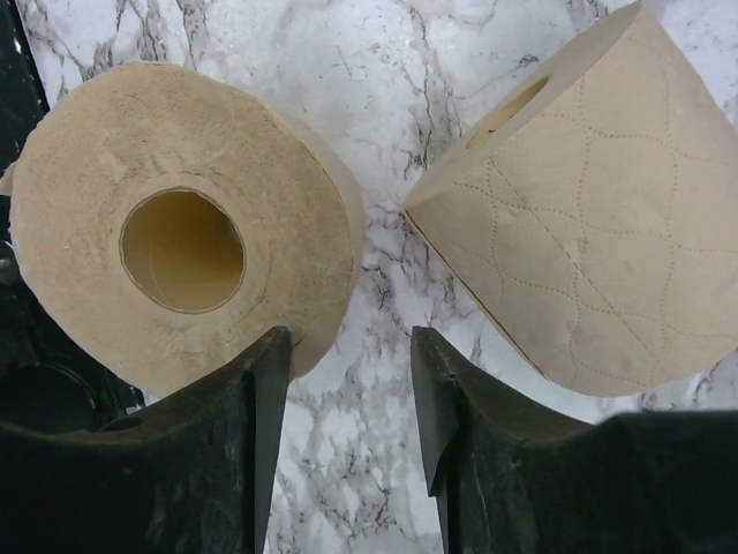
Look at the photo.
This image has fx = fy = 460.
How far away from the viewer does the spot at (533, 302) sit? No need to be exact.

16 centimetres

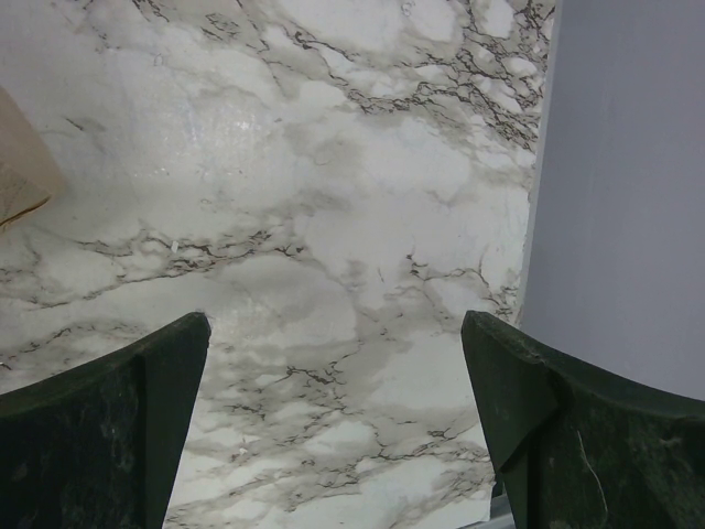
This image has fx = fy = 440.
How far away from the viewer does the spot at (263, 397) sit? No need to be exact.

23 centimetres

